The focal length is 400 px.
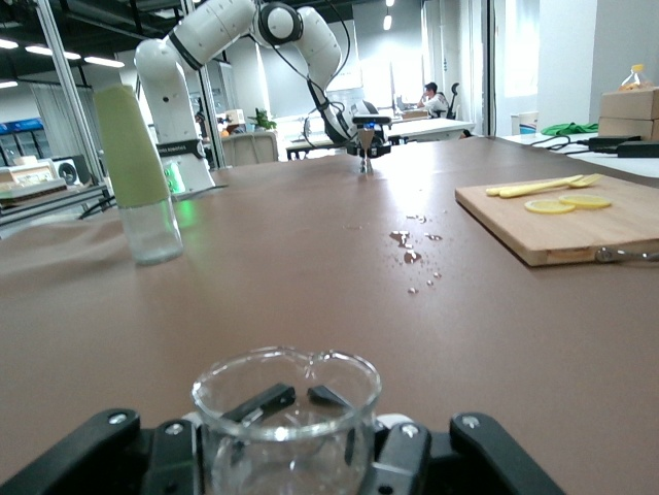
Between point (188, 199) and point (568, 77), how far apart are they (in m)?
2.926

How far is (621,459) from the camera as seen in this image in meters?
0.179

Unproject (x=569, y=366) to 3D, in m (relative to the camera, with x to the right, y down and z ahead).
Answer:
(0.146, 0.072, 0.243)

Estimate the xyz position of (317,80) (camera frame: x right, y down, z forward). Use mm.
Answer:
(-41, -484, 1143)

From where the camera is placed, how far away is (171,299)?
0.423 m

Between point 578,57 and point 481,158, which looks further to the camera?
point 578,57

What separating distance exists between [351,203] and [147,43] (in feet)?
2.151

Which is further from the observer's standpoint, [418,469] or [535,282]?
[535,282]

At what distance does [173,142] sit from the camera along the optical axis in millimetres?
1064

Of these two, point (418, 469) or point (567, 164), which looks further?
point (567, 164)

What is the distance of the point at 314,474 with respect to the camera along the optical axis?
98 mm

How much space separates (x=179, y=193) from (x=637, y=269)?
3.357ft

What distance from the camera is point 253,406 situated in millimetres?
137

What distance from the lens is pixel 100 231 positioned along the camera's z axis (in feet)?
2.523

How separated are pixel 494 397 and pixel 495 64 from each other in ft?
5.296

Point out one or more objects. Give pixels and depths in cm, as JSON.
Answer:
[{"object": "cup", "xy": [285, 417], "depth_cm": 14.0}]

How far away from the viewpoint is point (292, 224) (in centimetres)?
66.2

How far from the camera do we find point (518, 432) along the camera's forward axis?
0.658ft
